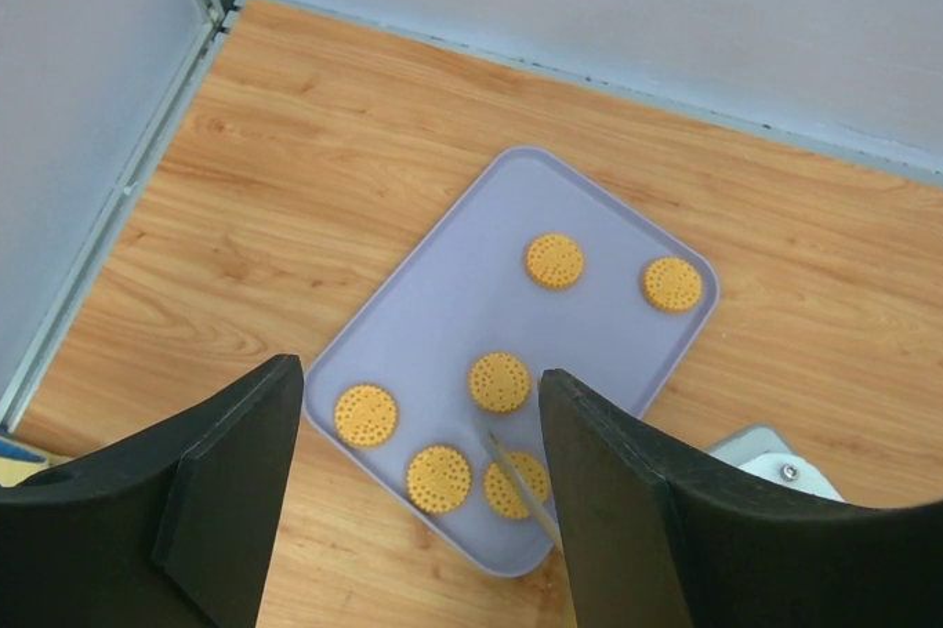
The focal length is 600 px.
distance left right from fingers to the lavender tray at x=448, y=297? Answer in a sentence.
Lining my fingers up with the lavender tray takes a sideways move of 1.7 centimeters right.
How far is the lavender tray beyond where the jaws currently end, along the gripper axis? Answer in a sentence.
The fingertips would draw level with the lavender tray after a forward move of 23.7 centimeters.
